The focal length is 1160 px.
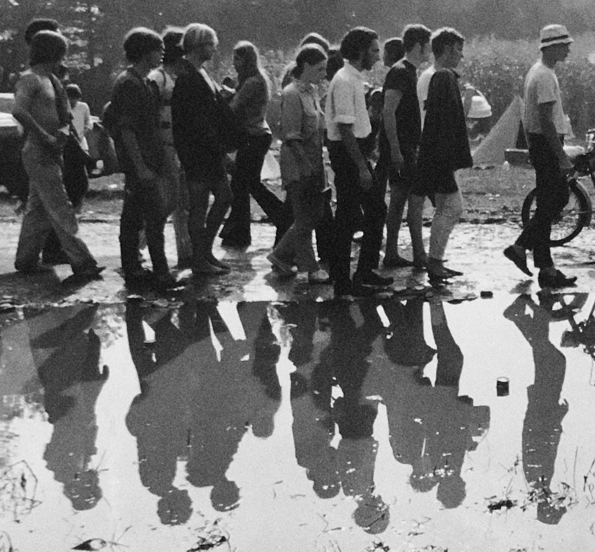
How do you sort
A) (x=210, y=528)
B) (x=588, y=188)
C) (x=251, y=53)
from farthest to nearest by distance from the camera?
(x=588, y=188) → (x=251, y=53) → (x=210, y=528)

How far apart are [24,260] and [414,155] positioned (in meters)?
3.37

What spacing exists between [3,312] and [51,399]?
2.38m

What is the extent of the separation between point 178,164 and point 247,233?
183cm

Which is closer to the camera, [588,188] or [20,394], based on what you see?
[20,394]

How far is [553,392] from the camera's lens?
249 inches

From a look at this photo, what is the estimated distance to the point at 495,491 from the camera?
479cm

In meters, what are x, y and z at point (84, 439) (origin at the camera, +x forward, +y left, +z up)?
(5.59, 1.02, -0.79)

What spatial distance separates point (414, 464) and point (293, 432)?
0.75m

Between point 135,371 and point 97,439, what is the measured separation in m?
1.29

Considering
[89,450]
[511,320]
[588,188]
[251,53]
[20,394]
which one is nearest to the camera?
[89,450]

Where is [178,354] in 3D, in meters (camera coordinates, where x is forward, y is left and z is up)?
(7.27, 0.74, -0.49)

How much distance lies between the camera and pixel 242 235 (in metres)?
11.3

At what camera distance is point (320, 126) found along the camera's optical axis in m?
9.07

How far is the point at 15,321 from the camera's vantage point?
8215 mm

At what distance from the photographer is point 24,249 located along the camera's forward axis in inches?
386

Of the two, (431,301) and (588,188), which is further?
(588,188)

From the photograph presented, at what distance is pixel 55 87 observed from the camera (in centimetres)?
904

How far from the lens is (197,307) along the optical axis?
8616 mm

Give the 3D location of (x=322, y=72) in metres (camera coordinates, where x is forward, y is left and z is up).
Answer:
(9.05, -0.20, 1.59)

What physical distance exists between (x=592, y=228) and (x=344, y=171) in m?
4.97

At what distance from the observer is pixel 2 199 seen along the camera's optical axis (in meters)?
15.9
